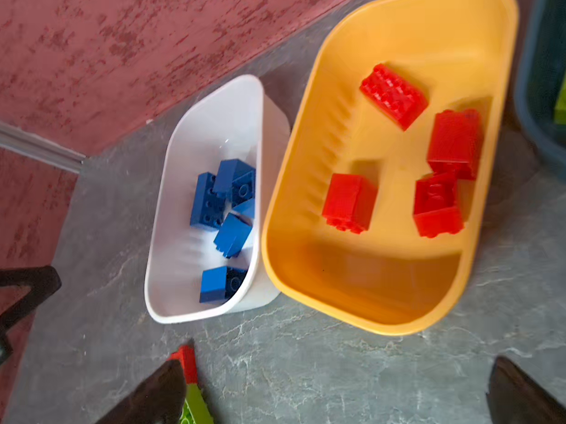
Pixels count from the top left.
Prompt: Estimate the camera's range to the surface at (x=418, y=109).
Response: 26.1 centimetres

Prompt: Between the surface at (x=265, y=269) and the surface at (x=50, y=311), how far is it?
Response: 59.9 centimetres

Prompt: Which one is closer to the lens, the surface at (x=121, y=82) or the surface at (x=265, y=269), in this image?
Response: The surface at (x=265, y=269)

